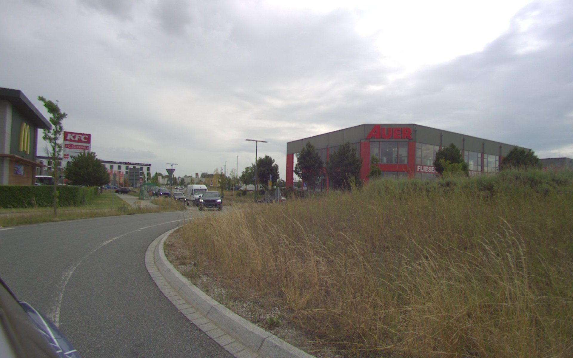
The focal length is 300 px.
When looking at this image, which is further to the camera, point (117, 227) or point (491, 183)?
point (117, 227)

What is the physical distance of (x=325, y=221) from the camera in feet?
26.2

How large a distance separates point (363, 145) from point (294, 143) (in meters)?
19.9

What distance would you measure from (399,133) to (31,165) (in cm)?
4806

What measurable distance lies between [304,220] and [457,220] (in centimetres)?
356

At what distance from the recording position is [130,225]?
13.0 metres

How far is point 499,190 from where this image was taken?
7.27 metres

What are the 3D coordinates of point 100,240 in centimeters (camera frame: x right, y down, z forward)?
(-527, 176, 865)

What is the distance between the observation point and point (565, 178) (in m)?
6.98

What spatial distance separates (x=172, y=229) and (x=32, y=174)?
35.2 metres

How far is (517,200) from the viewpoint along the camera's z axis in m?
6.66

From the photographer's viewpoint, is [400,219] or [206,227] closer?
[400,219]

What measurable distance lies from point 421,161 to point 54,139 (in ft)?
149

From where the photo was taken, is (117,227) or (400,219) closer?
(400,219)

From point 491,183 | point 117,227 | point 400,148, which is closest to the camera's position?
point 491,183

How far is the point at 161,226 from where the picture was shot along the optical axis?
1238 cm

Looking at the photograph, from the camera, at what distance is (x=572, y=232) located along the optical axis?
15.4ft

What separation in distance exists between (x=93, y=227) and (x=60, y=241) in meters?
3.86

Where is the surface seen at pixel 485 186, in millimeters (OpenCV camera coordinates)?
(5313, 204, 7778)

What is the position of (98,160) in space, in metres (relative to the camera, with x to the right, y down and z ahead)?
(-26.99, -2.58, 43.86)

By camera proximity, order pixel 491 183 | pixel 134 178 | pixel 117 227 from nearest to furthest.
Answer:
1. pixel 491 183
2. pixel 117 227
3. pixel 134 178

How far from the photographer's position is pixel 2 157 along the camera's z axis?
2432cm

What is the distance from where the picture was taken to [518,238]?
4.84 m
